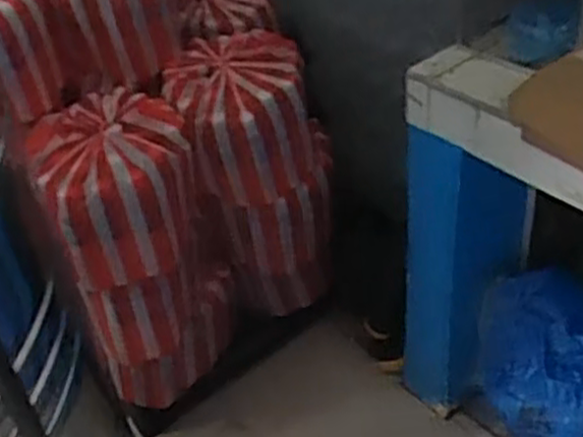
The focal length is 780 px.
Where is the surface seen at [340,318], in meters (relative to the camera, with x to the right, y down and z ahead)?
(0.112, 0.230, 1.789)

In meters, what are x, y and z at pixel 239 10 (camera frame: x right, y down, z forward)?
(-0.112, -0.450, 1.672)

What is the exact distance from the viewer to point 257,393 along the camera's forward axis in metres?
1.72

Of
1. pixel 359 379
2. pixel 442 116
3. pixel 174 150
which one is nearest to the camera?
pixel 442 116

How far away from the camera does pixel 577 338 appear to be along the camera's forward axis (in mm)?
1350

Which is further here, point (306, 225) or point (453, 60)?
point (306, 225)

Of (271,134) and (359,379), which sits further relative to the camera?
(359,379)

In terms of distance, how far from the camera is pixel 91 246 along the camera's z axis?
1.33 m

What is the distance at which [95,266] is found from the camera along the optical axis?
4.475 feet

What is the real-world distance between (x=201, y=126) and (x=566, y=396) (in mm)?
798

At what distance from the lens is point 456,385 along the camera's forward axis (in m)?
1.61

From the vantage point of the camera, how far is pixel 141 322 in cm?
146.3

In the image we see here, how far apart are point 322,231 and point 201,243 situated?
10.29 inches

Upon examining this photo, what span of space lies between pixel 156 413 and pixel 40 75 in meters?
0.75

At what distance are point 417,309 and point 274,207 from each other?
1.231 feet

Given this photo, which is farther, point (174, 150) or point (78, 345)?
point (174, 150)

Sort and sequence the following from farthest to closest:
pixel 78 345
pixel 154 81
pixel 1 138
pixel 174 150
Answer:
pixel 154 81
pixel 174 150
pixel 78 345
pixel 1 138

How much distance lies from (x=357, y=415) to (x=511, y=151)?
75.5cm

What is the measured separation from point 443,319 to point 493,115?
1.707 feet

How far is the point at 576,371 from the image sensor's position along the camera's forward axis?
4.387 ft

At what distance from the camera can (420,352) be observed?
1.69 metres

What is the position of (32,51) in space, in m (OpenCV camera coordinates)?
(-0.488, -0.315, 1.438)

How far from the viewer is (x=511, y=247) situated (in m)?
1.46
